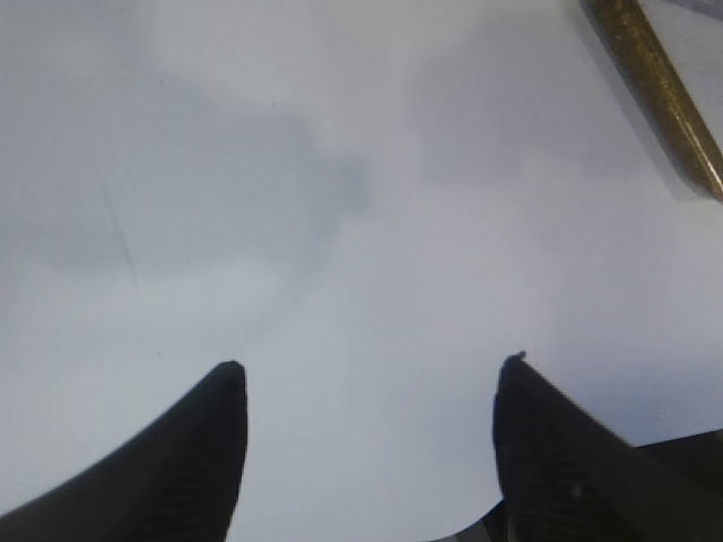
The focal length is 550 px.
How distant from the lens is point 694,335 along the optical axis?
0.235 m

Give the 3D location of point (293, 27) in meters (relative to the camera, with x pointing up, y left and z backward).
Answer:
(0.084, 0.025, -0.208)

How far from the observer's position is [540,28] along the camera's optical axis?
0.212m

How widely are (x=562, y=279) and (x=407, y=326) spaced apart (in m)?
0.066

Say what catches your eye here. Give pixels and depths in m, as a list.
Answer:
- gold glue stick (661,97): 0.210 m

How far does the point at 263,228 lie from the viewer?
22.0cm

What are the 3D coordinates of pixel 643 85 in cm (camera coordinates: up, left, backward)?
(6.3, -10.7, -21.2)

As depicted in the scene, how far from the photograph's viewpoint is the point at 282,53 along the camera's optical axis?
0.210 metres

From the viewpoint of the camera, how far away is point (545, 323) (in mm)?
232

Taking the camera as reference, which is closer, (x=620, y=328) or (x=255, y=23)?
(x=255, y=23)

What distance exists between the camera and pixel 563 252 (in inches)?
8.93

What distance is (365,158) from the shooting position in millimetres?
217

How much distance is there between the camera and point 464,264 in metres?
0.226

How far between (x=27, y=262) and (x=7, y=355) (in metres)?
0.039

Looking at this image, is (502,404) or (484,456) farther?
(484,456)

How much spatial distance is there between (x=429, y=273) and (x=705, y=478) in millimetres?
160

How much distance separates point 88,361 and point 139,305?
1.24 inches
